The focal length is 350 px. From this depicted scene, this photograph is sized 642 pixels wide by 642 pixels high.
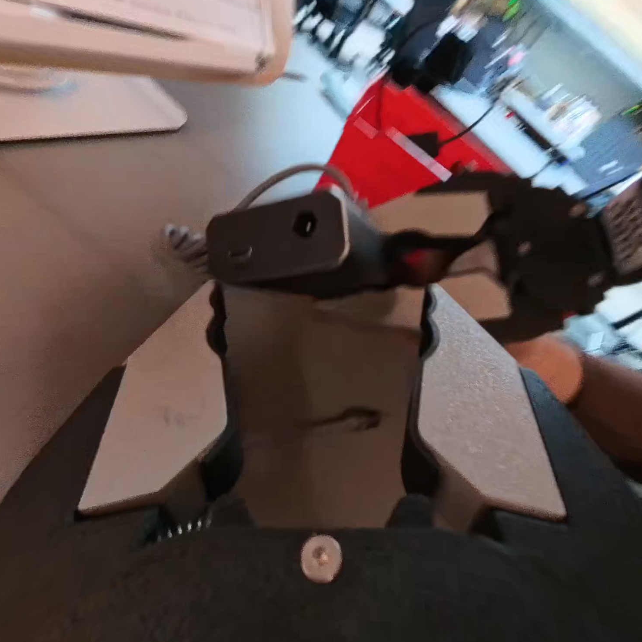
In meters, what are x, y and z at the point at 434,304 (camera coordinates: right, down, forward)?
(0.037, -0.006, 0.114)

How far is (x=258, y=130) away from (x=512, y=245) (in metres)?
0.323

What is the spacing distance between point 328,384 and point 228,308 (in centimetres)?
8.3

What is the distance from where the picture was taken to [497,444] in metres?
0.070

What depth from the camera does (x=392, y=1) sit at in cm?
347.7

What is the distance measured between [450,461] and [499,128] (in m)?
2.326

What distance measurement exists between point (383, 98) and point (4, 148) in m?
0.393

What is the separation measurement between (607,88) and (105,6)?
700.6 cm

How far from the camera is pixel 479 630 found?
1.73 inches

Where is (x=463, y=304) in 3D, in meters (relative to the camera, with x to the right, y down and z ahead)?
(0.073, -0.009, 0.180)

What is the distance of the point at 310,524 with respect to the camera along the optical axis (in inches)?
7.08

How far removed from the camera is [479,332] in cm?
10.1

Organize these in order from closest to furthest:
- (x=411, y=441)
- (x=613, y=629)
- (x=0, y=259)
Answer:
(x=613, y=629), (x=411, y=441), (x=0, y=259)

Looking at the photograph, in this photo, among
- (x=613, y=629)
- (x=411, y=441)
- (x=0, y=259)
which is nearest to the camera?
(x=613, y=629)

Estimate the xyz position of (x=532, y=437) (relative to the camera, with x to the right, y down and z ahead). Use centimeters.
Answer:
(4.3, 2.4, 7.1)

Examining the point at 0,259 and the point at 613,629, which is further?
the point at 0,259

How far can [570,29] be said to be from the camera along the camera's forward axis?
4.723 meters

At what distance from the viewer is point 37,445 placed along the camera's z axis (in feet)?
0.469

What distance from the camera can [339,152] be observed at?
304 mm

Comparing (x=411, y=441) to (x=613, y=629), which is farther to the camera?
(x=411, y=441)

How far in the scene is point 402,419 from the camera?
0.255 m

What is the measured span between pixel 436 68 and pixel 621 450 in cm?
200.0
